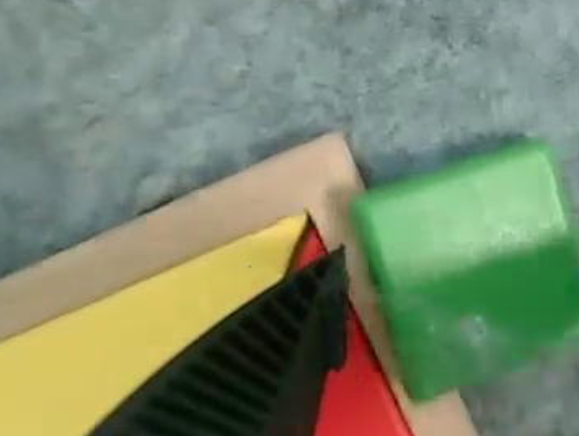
Depth to the point at (452,182), please.
[1] 2in
[2] 5in
[3] 10in
[4] 20in
2
Depth to the point at (108,280), please.
[1] 9in
[2] 3in
[3] 5in
3
Depth to the point at (157,379), please.
[1] 2in
[2] 4in
2
Depth to the point at (175,191), please.
[1] 3in
[2] 6in
[3] 10in
[4] 2in
2
Depth to the point at (30,395), please.
[1] 3in
[2] 6in
2
Depth to the point at (354,106), please.
[1] 1in
[2] 3in
[3] 5in
3
